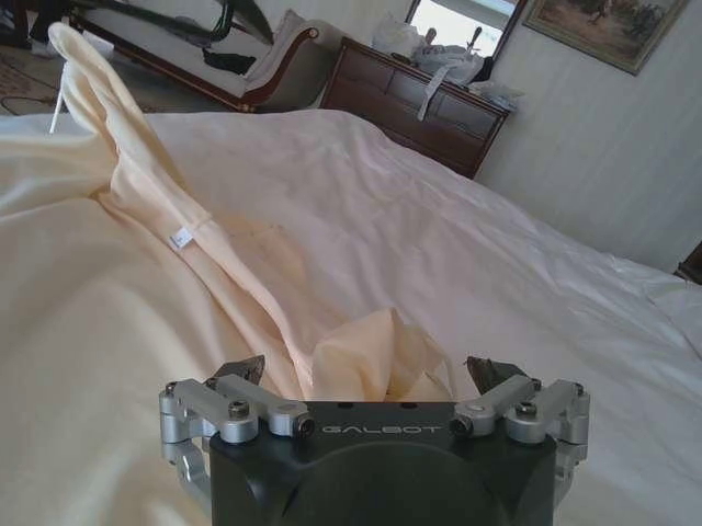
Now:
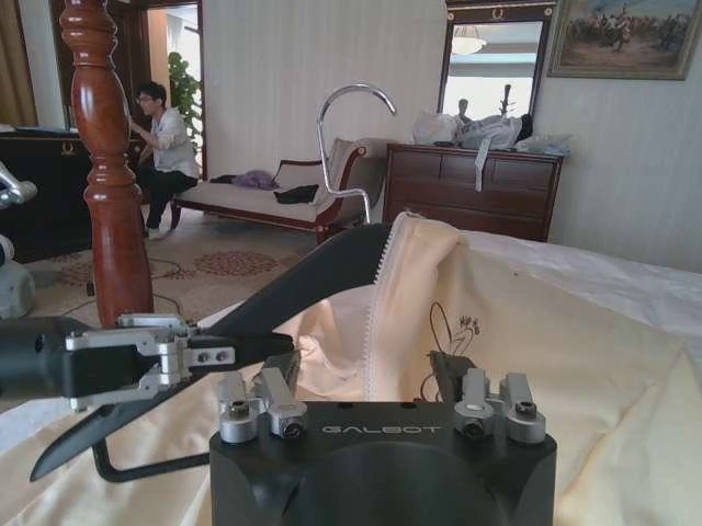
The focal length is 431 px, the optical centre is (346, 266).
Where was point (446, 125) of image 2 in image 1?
[410, 39]
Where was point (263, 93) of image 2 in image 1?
out of view
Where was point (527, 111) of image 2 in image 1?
[491, 54]
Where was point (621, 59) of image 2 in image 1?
[593, 33]
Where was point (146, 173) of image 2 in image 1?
out of view
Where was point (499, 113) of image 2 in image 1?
[465, 47]
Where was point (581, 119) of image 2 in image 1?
[537, 82]
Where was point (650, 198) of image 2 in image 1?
[566, 180]
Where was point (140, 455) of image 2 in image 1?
out of view
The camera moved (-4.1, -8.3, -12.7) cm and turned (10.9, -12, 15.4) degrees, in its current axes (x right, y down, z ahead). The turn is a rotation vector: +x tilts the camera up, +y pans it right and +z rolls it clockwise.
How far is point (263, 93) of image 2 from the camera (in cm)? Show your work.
In image 1: out of view, so can't triangulate
Depth by eye: about 399.1 cm
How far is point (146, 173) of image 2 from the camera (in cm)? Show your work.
In image 1: out of view, so can't triangulate
Depth by eye: about 364.3 cm
